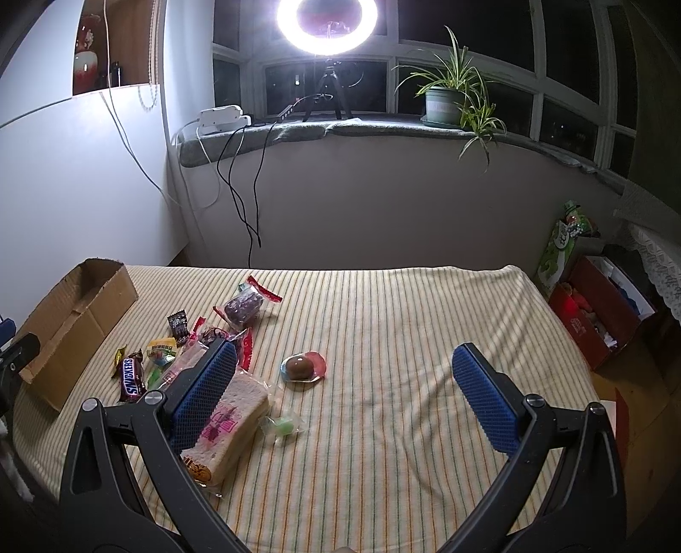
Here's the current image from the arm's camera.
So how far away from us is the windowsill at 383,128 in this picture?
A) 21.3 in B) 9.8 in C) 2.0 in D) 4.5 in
A
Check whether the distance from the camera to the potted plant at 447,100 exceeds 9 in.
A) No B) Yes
B
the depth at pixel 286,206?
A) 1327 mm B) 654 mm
B
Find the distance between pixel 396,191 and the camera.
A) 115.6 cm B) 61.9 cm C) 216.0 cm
B
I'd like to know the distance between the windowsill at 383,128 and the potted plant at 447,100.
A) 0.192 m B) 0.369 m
A
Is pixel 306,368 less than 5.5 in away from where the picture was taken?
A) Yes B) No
B
